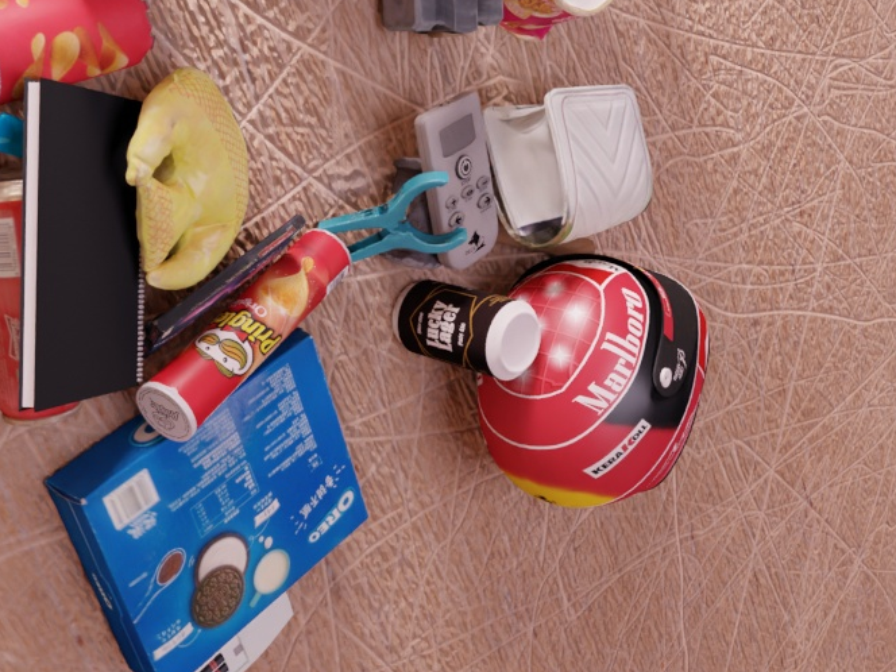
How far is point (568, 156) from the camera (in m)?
1.142
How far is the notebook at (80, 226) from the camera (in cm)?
83.4
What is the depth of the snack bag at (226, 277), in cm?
95.6
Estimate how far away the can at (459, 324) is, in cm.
112.0
